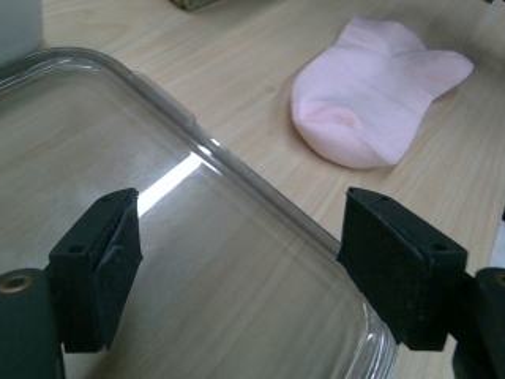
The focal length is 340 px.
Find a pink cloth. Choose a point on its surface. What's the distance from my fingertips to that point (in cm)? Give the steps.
Where the fingertips would meet: pixel (238, 212), depth ≈ 11.4 cm
Pink cloth: pixel (366, 87), depth ≈ 23.4 cm
Forward = object depth − fingertip depth = 23.4 − 11.4 = 12.0 cm
Right of the fingertips ≈ 9.9 cm
Down from the fingertips ≈ -7.7 cm
Distance = √(forward² + right² + down²) = √(12.0² + 9.9² + (-7.7)²) = 17.4 cm
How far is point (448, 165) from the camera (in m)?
0.21
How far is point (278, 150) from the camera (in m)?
0.18
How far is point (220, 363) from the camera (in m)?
0.12
